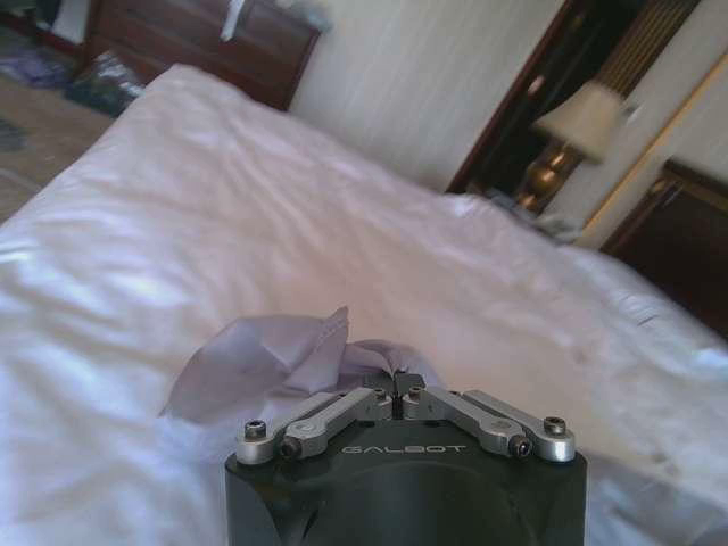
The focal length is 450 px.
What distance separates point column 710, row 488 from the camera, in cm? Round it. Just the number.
72

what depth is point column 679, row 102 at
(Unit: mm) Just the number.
2233

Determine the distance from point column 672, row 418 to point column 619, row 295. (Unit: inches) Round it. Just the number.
38

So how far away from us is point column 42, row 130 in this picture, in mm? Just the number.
1953

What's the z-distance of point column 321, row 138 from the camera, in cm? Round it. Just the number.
152

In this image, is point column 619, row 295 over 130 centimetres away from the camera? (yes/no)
Yes.

